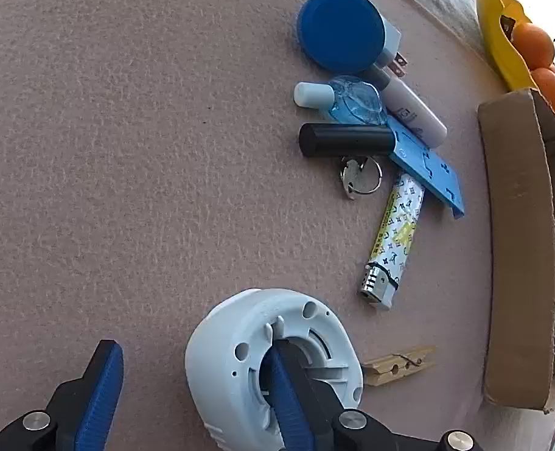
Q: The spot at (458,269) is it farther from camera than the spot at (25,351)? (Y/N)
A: Y.
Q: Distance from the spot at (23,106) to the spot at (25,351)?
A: 0.094 m.
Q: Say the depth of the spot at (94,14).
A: 0.134 m.
